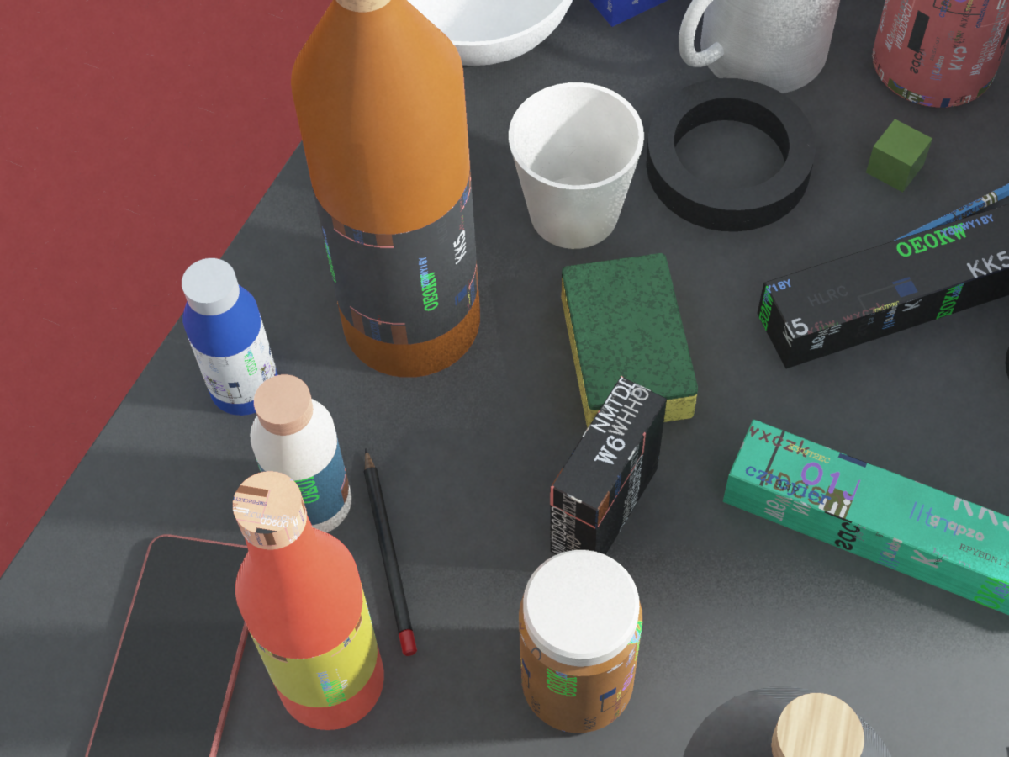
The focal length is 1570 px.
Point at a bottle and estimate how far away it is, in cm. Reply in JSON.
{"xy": [301, 448], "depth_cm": 84.6}
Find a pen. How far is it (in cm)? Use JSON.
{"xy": [389, 558], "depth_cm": 91.1}
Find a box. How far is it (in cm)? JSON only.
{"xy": [607, 470], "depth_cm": 84.7}
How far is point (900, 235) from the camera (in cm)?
102.5
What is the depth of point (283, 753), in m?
0.864
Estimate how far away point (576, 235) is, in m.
1.007
